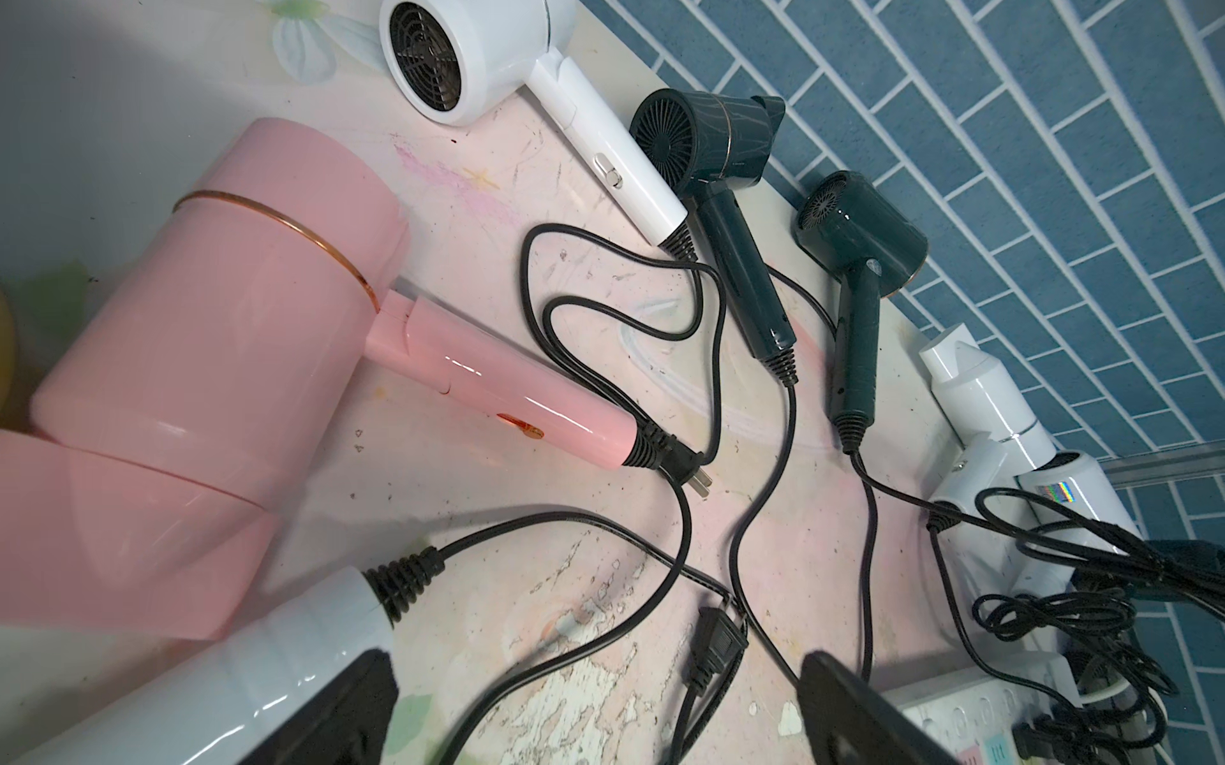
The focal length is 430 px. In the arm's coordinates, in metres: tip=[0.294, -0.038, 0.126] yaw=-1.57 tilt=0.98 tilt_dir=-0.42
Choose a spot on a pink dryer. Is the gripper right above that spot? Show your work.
Pink dryer: at (218, 317)
Spot straight below the gripper: (462, 628)
Gap right in the image ≈ -0.096 m
Gap up in the image ≈ 0.085 m
Image right, in the arm's axes = (cos(yaw), sin(yaw)) = (cos(-1.57), sin(-1.57)) = (0.001, -1.000)
Image up, in the arm's axes = (-sin(yaw), cos(yaw)) = (1.000, 0.001)
Move = gap right × image right + gap up × image up = -0.096 × (0.001, -1.000) + 0.085 × (1.000, 0.001) = (0.085, 0.096) m
New position = tip + move = (0.294, -0.038) + (0.085, 0.096) = (0.379, 0.058) m
Distance to move = √(0.085² + 0.096²) = 0.128 m
Lined up (within 0.02 m)? 0.128 ≥ 0.02, so no
